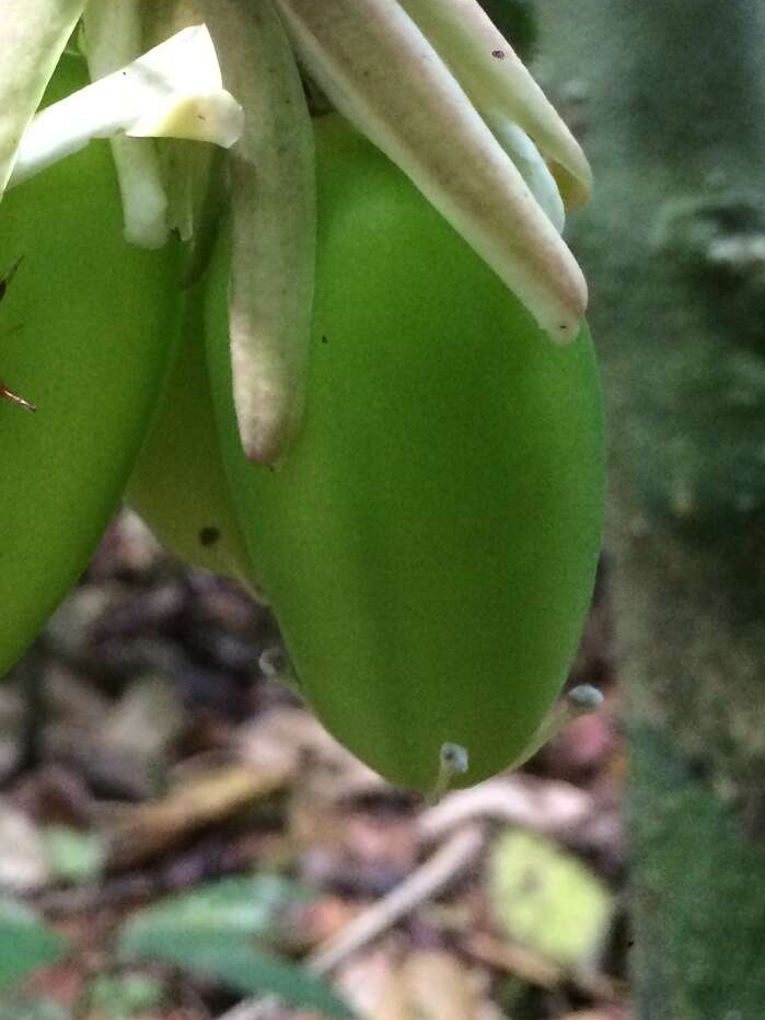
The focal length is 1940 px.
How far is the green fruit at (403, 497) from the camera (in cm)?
12.4
